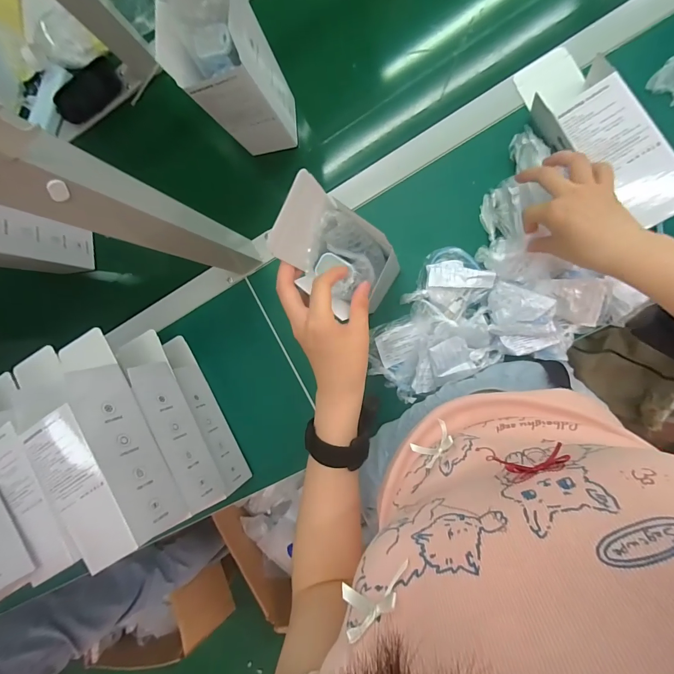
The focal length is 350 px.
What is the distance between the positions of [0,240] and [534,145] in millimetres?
673

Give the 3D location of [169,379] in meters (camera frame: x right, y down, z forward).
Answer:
(-0.228, 0.058, 0.481)

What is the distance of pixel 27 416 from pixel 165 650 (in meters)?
1.235

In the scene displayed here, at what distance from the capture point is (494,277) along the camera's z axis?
1.426 ft

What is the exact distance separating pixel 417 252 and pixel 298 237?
10.50 inches

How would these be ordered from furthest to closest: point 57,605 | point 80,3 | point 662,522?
point 57,605 > point 80,3 > point 662,522

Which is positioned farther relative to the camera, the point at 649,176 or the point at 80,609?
the point at 80,609

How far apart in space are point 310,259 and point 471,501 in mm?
234

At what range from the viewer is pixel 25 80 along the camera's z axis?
58.9 cm

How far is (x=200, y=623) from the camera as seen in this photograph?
112.4 cm

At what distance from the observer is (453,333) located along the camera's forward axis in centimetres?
44.3

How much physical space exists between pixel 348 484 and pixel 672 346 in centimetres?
32.1

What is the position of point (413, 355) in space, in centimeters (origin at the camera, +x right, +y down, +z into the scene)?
(10.4, 2.5, 48.1)

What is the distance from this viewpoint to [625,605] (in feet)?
0.453

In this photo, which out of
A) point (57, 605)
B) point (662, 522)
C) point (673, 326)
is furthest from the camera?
point (57, 605)

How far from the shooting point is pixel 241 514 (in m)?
1.135

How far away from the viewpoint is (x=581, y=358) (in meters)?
0.985

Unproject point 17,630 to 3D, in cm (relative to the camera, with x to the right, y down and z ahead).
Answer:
(-59.8, 54.9, 66.2)

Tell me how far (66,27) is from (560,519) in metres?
0.841

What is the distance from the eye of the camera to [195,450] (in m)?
0.458

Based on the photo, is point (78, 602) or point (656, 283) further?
point (78, 602)

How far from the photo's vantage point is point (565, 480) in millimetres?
188

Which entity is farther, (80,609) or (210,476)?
(80,609)
